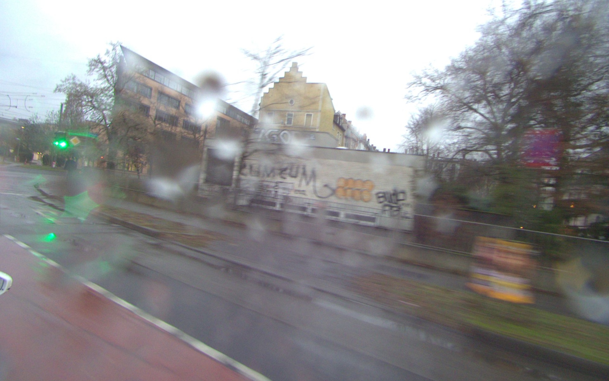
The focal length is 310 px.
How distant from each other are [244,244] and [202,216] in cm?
487

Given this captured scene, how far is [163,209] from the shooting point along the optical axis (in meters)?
14.0

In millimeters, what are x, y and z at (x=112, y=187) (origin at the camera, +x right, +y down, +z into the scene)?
(-10429, -597, 16857)

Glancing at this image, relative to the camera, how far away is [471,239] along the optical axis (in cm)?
1160

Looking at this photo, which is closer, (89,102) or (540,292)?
(540,292)

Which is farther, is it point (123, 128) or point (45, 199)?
point (123, 128)

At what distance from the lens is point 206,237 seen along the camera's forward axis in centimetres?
880

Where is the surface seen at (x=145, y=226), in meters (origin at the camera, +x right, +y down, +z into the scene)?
(-4.71, 0.77, 9.19)

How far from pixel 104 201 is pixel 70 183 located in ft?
22.2

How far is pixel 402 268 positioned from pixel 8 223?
966cm

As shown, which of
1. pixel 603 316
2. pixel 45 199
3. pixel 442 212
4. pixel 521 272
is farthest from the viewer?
pixel 45 199

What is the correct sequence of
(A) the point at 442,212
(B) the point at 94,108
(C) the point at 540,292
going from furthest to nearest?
(B) the point at 94,108, (A) the point at 442,212, (C) the point at 540,292

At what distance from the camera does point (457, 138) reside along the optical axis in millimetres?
7437

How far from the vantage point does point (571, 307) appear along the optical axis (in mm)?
6171

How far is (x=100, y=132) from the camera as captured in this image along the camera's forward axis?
22.6 metres

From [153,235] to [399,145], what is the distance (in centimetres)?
5057

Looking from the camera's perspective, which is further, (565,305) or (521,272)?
(565,305)

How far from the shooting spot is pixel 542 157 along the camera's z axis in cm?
475

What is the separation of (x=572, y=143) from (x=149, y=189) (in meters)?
15.8

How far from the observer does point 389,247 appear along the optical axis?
358 inches

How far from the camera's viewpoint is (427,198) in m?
17.6

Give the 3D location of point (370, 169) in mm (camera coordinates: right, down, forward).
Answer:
(4673, -2078, 22529)

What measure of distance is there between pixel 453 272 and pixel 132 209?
11888mm
